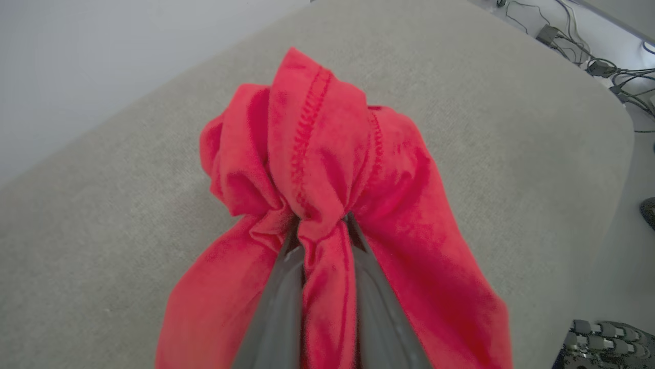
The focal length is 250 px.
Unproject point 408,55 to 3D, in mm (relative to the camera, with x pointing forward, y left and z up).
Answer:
(338, -111, 164)

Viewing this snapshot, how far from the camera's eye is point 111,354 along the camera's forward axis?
0.555 ft

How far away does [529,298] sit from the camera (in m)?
0.22

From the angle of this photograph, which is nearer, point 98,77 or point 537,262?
point 537,262

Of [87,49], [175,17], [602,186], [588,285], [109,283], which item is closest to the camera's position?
[109,283]

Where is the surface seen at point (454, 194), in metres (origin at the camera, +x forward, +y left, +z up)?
(0.245, -0.125, -0.017)

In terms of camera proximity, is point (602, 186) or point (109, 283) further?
point (602, 186)

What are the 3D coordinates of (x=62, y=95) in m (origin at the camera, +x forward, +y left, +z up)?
(0.321, 0.357, 0.111)

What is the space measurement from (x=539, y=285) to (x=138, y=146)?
41.3 centimetres

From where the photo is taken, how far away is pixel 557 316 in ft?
0.71

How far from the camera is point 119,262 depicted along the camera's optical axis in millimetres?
197

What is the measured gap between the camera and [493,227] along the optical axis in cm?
23.8

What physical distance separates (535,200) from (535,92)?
159 millimetres

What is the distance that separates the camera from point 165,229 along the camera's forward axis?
21.1 centimetres

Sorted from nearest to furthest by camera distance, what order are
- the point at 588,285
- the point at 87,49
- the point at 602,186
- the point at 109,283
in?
the point at 109,283 < the point at 588,285 < the point at 602,186 < the point at 87,49

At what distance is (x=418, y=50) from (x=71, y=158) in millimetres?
435

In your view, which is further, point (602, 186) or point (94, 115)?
point (94, 115)

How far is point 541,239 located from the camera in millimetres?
242

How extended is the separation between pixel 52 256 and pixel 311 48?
34.8cm

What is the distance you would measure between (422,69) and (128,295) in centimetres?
38.5

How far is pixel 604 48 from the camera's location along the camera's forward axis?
70.0cm

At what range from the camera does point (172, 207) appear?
0.22 m

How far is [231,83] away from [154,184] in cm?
14.8
